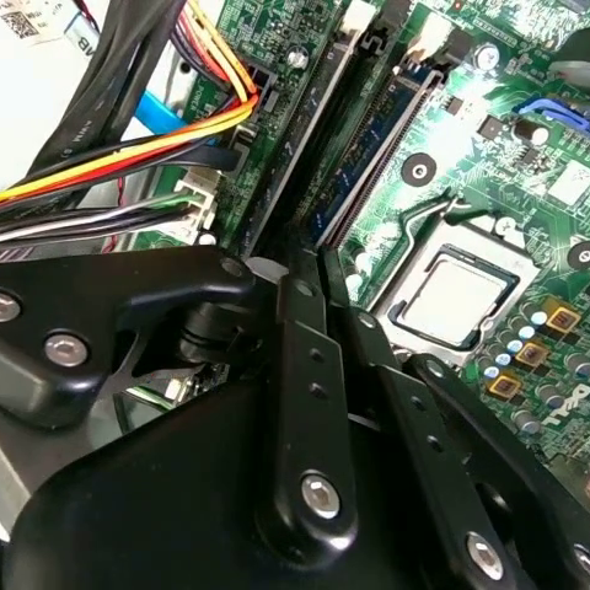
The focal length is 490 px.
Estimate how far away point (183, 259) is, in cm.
11.0
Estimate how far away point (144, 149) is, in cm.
11.8
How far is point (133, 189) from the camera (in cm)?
17.7
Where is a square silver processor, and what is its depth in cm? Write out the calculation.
Position in the image: (450, 291)
Endpoints: (402, 348), (494, 236)
Apparent span = √((494 - 402)² + (348 - 236)²) = 145 px
Physical span ≈ 5.5 cm
Distance = focal length × physical span / apparent span = 490 × 5.5 / 145 = 18.6 cm
